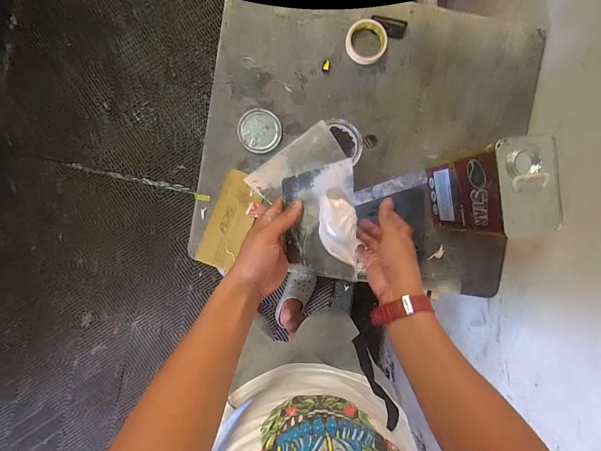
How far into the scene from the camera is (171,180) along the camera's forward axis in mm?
1331

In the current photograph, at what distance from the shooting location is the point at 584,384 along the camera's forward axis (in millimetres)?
531

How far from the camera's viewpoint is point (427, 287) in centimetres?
78.8

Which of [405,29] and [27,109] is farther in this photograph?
[27,109]

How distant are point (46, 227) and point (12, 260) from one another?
0.654 feet

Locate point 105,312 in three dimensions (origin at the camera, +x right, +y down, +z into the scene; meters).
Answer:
(-0.841, 0.374, 1.328)

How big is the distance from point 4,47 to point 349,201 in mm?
1693

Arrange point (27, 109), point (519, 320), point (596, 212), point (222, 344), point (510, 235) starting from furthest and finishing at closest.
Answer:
point (27, 109) → point (519, 320) → point (596, 212) → point (510, 235) → point (222, 344)

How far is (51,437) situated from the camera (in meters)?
1.34

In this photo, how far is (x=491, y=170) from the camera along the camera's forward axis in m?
0.53

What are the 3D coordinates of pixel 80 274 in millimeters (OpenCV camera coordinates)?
(-947, 211, 1326)

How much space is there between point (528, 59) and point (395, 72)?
0.34 meters

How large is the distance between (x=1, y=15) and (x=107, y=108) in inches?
20.44

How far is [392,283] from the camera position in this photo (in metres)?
0.41

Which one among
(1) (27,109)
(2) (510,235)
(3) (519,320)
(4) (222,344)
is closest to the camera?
(4) (222,344)

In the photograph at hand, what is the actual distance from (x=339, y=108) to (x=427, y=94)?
0.21 m

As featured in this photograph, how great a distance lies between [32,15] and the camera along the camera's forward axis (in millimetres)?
1275

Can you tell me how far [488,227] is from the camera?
0.56 metres

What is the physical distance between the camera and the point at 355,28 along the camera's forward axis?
0.71 meters

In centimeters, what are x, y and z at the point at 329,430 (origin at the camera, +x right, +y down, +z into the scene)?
(3.1, 22.1, 33.1)

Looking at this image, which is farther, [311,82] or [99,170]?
[99,170]

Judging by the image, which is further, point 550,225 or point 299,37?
point 299,37

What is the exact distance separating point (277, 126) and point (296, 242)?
39.7cm
